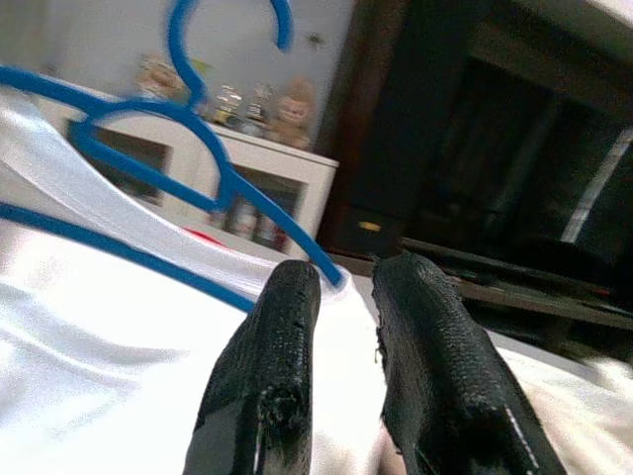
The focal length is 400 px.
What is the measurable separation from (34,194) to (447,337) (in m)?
0.183

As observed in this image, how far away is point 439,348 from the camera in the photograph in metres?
0.064

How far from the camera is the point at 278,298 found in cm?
7.7

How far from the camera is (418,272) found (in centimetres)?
8.3

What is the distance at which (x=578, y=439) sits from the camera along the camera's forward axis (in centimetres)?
30.5

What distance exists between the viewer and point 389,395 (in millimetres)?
82

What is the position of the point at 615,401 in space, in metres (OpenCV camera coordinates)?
(0.298, 0.166, 0.392)

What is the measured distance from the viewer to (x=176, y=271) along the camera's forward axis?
0.188 meters

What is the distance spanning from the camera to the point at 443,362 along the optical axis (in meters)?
0.062

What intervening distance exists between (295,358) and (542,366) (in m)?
0.614

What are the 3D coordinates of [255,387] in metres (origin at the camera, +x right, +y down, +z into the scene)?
(-0.009, 0.023, 0.059)

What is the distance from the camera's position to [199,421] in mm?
62

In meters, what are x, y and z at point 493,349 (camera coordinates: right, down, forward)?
(0.029, 0.019, 0.065)

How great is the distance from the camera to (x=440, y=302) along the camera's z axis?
7.3cm
